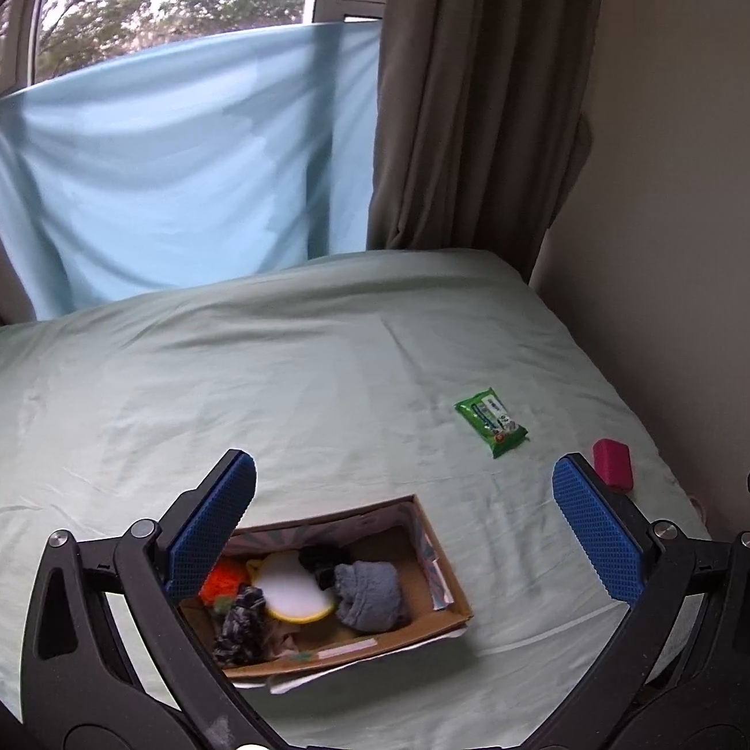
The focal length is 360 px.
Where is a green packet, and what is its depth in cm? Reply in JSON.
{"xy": [491, 423], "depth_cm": 56.3}
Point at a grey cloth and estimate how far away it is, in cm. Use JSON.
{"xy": [371, 595], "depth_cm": 31.1}
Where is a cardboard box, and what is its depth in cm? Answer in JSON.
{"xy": [441, 583], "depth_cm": 32.6}
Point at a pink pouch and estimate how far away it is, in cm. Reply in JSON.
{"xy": [614, 472], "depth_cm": 48.7}
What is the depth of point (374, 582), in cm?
32.1
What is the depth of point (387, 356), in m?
0.682
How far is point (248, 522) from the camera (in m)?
0.430
